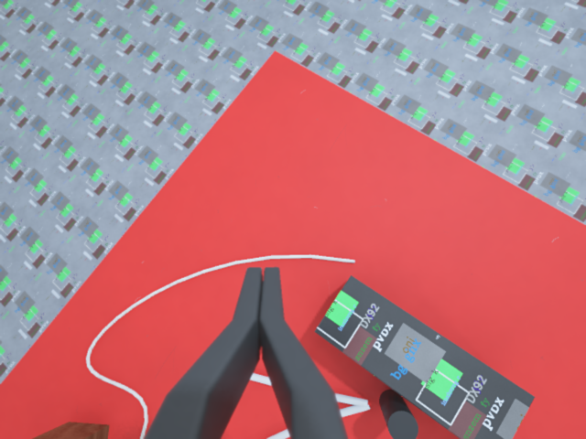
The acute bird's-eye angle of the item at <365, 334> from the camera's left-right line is 35 degrees.
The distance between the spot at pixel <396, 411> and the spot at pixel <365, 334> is 5 centimeters.
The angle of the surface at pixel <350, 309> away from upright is 90 degrees.
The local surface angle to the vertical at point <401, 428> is 90 degrees.
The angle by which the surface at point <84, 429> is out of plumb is 0 degrees.
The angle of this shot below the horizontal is 74 degrees.
